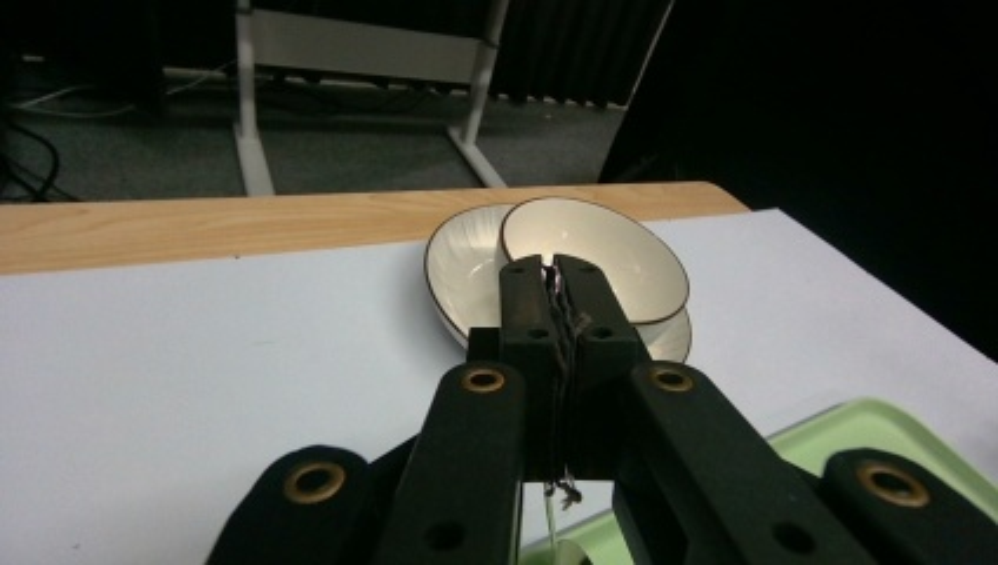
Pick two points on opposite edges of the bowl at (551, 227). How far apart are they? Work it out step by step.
Actual size ~ 11.4 cm
Edge pixels: (511, 209), (685, 298)
Size in pixels = sqrt((685 - 511)**2 + (298 - 209)**2) = 195 px
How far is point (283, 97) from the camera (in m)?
1.902
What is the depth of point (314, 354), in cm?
28.0
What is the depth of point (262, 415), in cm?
24.5
